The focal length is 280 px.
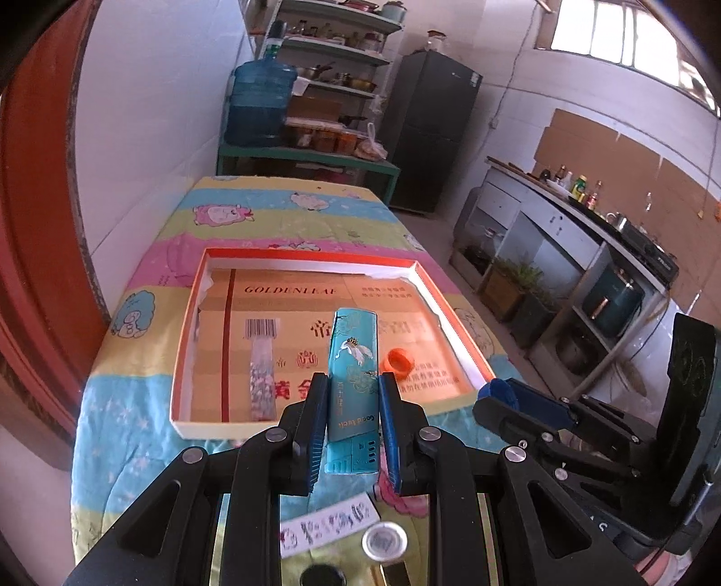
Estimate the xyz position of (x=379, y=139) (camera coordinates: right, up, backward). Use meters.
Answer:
(0.207, 1.458, -2.067)

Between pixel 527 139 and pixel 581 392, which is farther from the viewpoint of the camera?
pixel 527 139

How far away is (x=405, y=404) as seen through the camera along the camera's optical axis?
0.098 m

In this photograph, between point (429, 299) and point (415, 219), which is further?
point (415, 219)

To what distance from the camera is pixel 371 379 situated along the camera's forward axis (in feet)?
0.393

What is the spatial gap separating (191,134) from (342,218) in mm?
423

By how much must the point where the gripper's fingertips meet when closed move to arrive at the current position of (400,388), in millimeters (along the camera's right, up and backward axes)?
(45, -44, -134)

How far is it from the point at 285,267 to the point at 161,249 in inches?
7.89

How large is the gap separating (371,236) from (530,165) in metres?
1.859

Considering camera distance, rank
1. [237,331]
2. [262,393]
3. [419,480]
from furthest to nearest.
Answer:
[237,331]
[262,393]
[419,480]

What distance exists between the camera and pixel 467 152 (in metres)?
2.064

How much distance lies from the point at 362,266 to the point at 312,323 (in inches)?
5.26

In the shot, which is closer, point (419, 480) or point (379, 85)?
point (419, 480)

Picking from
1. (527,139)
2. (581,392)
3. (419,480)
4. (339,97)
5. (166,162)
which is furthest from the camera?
(339,97)

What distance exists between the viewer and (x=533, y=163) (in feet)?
4.961

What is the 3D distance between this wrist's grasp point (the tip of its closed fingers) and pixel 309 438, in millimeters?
54

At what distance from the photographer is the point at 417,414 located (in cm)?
9.3

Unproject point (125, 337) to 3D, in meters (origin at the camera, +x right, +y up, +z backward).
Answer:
(-0.234, -0.030, -0.212)

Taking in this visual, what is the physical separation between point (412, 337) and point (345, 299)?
0.309 feet

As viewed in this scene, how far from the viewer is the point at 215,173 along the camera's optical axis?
91.9 cm

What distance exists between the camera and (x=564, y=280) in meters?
1.198

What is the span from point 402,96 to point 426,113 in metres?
0.239

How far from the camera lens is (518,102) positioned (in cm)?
146.2

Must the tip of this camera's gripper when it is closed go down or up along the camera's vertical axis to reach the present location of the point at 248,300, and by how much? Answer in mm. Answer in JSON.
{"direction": "up", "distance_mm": 44}

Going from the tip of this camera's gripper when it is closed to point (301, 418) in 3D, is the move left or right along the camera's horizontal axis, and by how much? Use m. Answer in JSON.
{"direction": "left", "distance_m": 0.018}

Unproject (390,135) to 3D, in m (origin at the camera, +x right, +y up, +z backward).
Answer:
(0.284, 1.409, -1.935)

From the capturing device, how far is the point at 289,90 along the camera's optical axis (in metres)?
0.855
